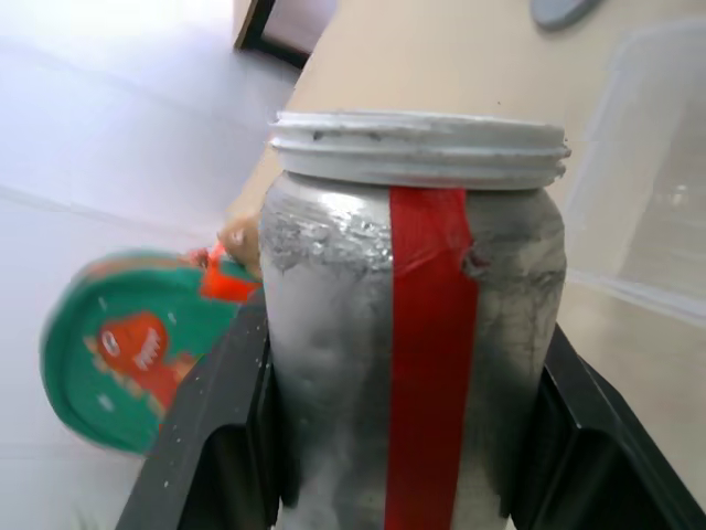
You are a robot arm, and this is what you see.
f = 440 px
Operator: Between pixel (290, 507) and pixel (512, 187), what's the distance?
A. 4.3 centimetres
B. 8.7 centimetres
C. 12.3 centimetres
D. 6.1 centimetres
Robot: D
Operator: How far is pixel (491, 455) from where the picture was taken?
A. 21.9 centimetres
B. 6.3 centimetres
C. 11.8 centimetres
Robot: B
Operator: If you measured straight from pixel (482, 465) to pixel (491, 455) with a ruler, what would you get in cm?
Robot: 0.2 centimetres
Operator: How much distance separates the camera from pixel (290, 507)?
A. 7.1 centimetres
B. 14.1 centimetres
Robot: A
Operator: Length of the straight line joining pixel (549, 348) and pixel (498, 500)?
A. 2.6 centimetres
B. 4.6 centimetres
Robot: A
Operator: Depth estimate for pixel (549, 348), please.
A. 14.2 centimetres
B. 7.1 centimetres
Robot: B
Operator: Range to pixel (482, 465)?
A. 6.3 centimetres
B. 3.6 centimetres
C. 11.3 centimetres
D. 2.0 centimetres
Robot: A
